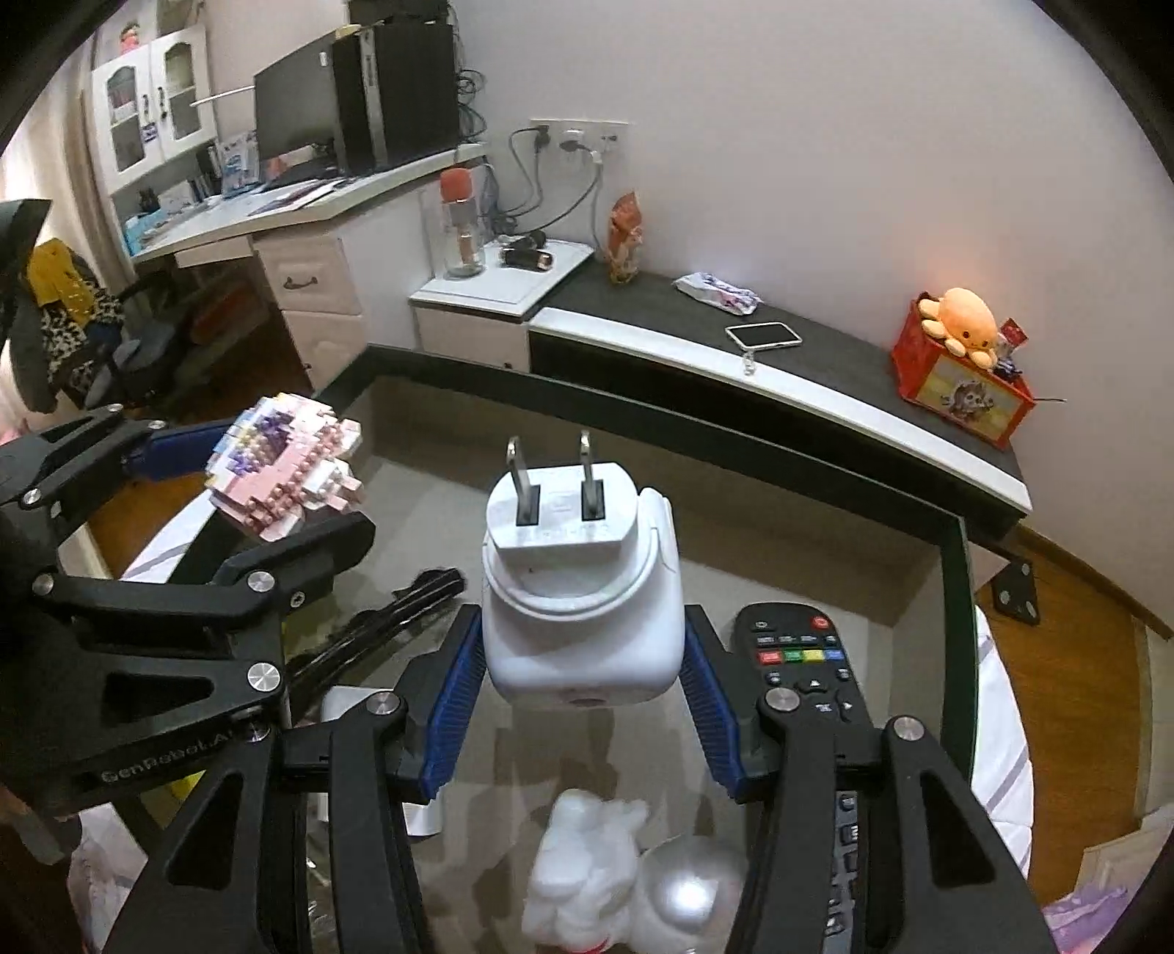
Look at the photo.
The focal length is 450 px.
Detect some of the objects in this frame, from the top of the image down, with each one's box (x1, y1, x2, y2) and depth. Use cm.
1. plastic bottle: [440, 168, 486, 278]; 87.9 cm
2. orange snack bag: [606, 192, 643, 284]; 87.5 cm
3. white smartphone: [726, 321, 802, 352]; 84.2 cm
4. black remote control: [731, 603, 872, 954]; 14.5 cm

